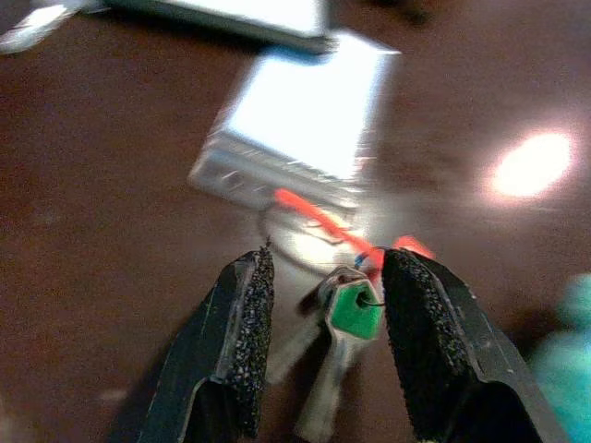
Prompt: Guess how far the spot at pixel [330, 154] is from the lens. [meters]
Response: 0.15 m

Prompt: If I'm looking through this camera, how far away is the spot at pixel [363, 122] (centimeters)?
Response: 16 cm

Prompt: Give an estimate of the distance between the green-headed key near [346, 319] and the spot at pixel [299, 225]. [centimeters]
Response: 4 cm

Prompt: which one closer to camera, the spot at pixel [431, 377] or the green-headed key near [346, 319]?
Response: the spot at pixel [431, 377]

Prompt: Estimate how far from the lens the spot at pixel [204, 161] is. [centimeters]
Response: 13 cm

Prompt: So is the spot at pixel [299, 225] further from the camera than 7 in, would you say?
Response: no

